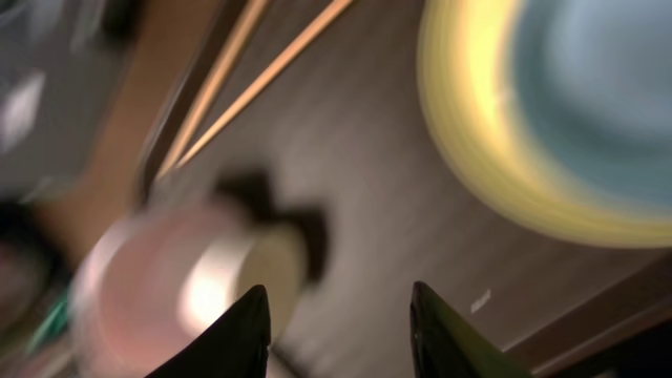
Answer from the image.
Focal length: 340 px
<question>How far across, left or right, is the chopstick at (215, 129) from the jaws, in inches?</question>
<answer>3.6 in left, more or less.</answer>
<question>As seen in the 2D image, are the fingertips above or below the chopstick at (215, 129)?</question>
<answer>The fingertips appear below the chopstick at (215, 129) in the 2D image.</answer>
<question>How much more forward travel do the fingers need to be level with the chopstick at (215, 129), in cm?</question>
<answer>Roughly 18.4 cm.</answer>
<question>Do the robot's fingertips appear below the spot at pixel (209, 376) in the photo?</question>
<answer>No.</answer>
